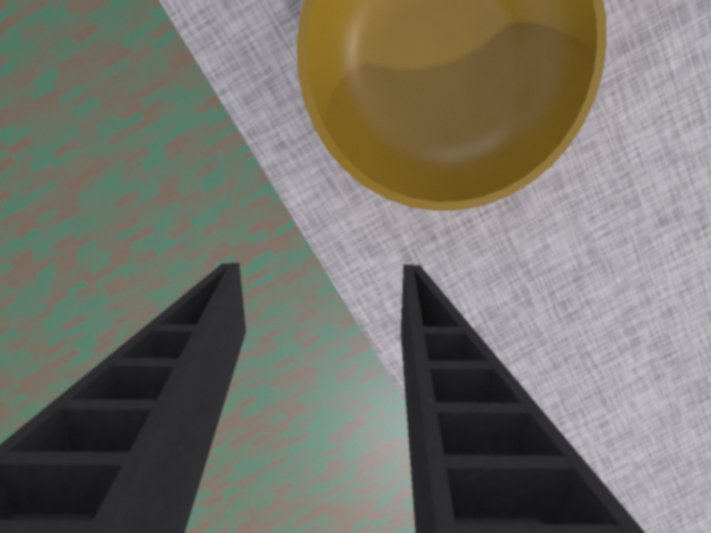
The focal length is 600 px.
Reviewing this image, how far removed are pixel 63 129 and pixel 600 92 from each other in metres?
0.83

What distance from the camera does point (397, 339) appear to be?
9.21 inches

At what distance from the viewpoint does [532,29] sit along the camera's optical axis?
191 mm

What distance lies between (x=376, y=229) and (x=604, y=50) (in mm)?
93

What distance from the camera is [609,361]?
0.808ft

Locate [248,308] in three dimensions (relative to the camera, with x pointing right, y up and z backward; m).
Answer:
(-0.174, -0.068, -0.980)

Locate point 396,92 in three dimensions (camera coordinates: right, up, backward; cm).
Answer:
(1.3, 5.7, -19.8)

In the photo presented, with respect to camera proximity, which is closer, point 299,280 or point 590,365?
point 590,365

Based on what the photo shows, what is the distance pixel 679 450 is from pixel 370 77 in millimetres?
214

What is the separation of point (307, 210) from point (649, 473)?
197 millimetres

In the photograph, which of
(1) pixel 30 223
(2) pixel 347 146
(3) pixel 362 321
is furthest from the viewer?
(1) pixel 30 223

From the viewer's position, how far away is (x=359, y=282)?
224 millimetres

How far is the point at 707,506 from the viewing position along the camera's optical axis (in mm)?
280

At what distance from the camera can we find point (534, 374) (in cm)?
24.5

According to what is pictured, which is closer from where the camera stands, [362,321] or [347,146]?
[347,146]

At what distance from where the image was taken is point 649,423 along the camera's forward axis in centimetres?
25.9

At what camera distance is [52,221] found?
904mm
